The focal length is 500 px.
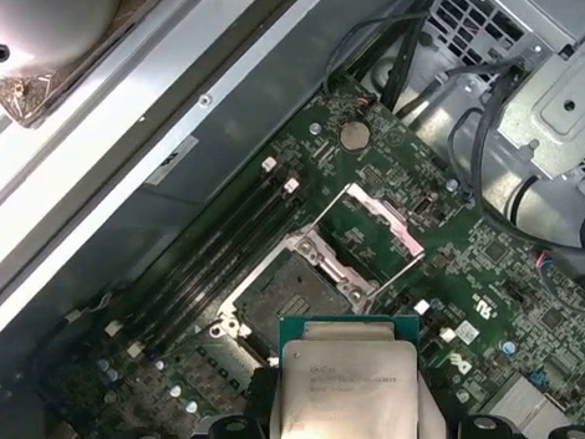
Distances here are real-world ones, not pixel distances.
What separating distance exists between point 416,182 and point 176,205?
158 mm

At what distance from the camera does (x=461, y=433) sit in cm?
10.8

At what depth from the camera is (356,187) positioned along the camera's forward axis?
298 millimetres

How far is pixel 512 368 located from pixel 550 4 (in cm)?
22.7

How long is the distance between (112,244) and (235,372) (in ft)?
0.418

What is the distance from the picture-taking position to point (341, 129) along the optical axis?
333mm

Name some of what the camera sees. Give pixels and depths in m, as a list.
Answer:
- cpu cover [375,223]: 0.333 m

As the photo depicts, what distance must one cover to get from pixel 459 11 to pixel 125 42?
244 mm

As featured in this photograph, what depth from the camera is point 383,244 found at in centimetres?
33.2

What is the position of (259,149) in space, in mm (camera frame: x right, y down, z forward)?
(-22, -48, 339)

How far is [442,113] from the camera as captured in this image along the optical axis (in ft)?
1.135

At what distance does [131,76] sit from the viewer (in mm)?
375

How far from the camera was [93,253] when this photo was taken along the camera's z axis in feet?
0.834

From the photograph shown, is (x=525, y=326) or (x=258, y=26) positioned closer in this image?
(x=258, y=26)

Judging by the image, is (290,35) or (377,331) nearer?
(377,331)

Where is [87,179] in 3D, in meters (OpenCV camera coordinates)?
(-0.079, -0.016, 0.194)

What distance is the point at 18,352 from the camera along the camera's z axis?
27.2cm
